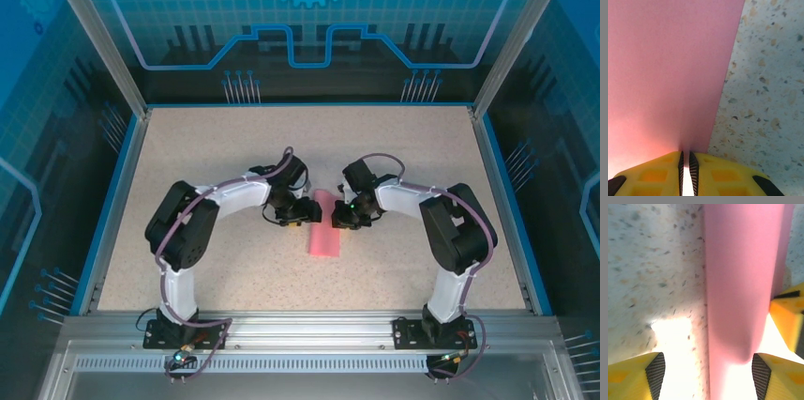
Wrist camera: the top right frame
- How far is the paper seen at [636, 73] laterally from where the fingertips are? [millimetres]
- About 27 millimetres to the left, I think.
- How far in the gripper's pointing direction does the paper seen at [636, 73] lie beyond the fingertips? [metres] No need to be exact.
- Roughly 0.01 metres.
